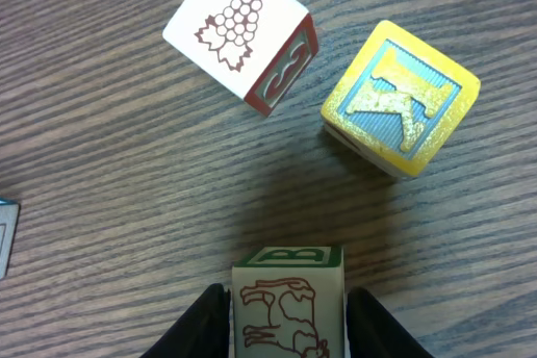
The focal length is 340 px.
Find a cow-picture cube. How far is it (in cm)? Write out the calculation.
Position in the image: (287, 278)
Edge pixels: (234, 307), (342, 307)
Span in the image = 342 - 234 = 108 px
Actual span ≈ 2.7 cm
Depth = focal length * actual span / span in the image = 340 * 2.7 / 108 = 8.5 cm
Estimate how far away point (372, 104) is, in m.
0.09
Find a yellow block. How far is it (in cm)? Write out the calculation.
Position in the image: (401, 99)
Edge pixels: (348, 67), (449, 136)
Span in the image = sqrt((449 - 348)^2 + (136 - 67)^2) = 122 px
Actual span ≈ 3.1 cm
Depth = focal length * actual span / span in the image = 340 * 3.1 / 122 = 8.6 cm
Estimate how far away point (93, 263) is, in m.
0.13
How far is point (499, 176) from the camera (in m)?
0.11
